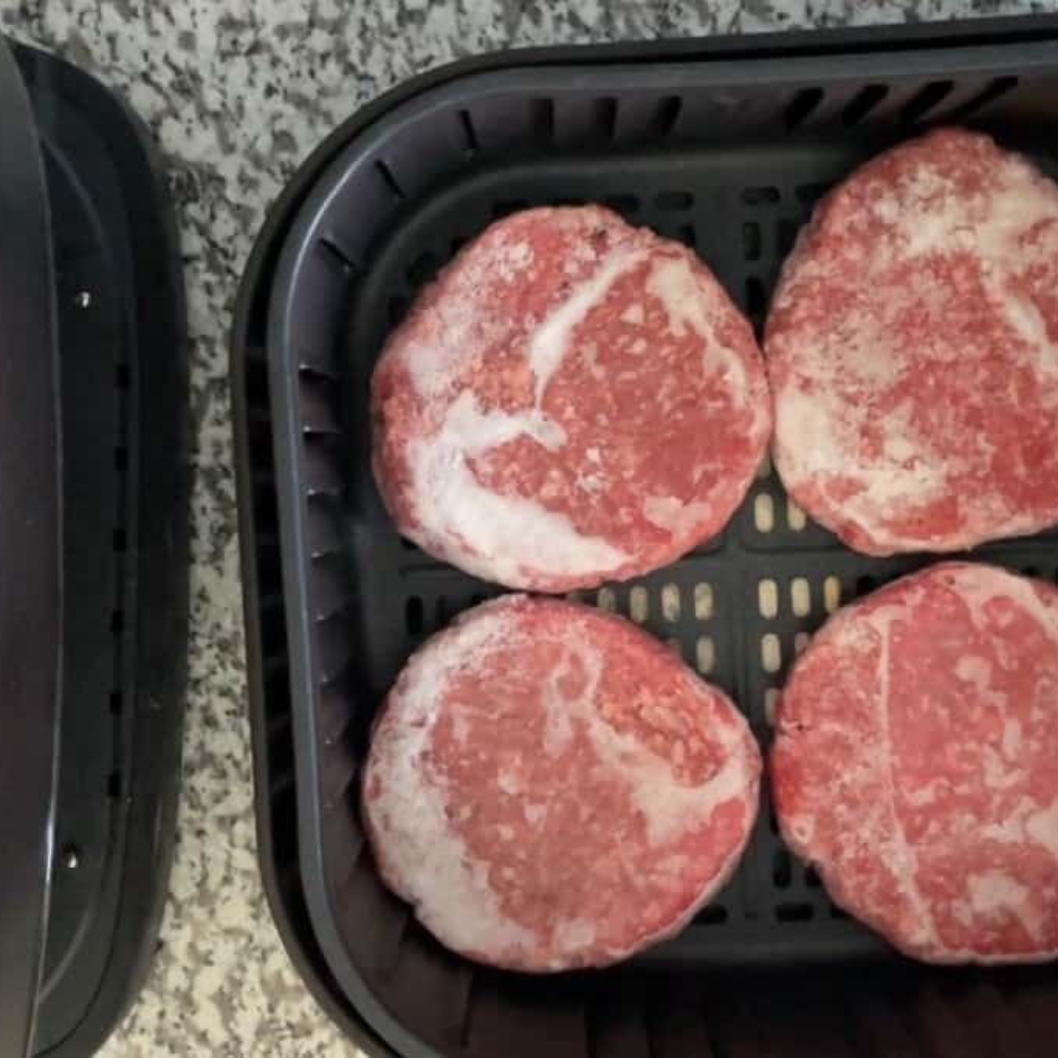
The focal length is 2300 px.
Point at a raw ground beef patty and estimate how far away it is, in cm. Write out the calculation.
Pixel: (948, 350)
Edges: (922, 547), (973, 132)
Size in pixels = √((973 - 922)² + (547 - 132)²) = 418 px
Actual size ≈ 10.2 cm
Depth = focal length · actual size / size in pixels = 2300 · 10.2 / 418 = 56.1 cm
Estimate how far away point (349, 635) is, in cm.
56.8
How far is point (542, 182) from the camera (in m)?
0.572
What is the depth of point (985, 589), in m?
0.566
